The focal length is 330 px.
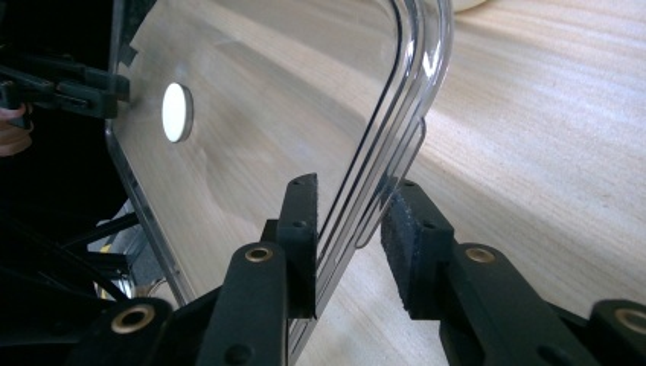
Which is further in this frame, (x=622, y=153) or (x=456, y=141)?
(x=456, y=141)

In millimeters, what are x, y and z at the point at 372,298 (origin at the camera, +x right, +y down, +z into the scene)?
(21, 49, 141)

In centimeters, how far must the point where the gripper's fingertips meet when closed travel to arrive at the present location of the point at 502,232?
5.9

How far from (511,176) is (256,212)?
5.16 inches

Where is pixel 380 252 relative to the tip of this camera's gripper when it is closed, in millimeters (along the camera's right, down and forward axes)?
(16, 23, 30)

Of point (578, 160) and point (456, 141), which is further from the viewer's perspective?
point (456, 141)

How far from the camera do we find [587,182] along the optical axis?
111 millimetres

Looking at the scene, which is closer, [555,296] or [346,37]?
[555,296]

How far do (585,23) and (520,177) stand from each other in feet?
0.211

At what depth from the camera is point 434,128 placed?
0.146m

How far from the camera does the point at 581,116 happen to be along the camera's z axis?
0.386 feet

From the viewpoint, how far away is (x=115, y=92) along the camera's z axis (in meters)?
0.303

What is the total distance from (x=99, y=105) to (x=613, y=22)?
32.8cm

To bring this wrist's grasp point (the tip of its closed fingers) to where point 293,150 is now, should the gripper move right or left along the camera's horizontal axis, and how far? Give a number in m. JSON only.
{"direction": "left", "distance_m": 0.026}

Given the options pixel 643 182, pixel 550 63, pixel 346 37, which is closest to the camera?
pixel 643 182

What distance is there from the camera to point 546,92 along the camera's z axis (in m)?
0.126

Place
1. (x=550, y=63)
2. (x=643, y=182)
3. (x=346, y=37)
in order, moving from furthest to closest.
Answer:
1. (x=346, y=37)
2. (x=550, y=63)
3. (x=643, y=182)

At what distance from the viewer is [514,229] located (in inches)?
4.70

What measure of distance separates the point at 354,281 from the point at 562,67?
118 mm

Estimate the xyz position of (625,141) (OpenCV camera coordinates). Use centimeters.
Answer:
(10.0, -1.4, 10.9)

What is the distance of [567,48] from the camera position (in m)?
0.126

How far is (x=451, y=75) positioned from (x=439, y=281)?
108 millimetres

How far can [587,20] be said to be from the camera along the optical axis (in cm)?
12.5

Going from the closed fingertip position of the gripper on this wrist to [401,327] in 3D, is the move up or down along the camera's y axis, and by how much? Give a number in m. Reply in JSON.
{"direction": "down", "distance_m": 0.051}

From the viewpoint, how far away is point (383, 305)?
0.452ft

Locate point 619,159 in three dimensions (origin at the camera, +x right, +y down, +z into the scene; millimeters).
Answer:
(98, -8, 108)

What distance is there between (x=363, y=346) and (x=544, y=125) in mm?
112
